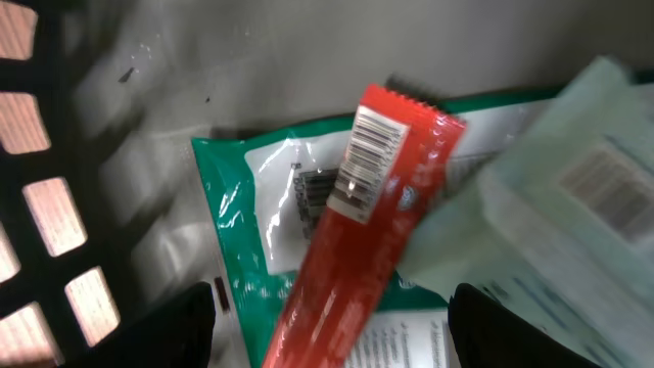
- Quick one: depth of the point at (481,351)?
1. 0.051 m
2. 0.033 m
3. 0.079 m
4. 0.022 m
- 3
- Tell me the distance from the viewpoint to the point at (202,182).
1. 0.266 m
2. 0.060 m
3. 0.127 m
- 3
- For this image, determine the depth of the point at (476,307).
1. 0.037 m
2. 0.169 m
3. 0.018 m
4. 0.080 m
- 4
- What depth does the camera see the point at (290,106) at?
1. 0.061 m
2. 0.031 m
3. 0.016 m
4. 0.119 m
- 4
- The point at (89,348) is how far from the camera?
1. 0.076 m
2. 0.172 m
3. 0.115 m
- 3
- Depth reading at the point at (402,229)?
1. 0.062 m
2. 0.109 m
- 2
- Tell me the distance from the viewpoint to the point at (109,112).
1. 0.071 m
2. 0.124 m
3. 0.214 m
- 2
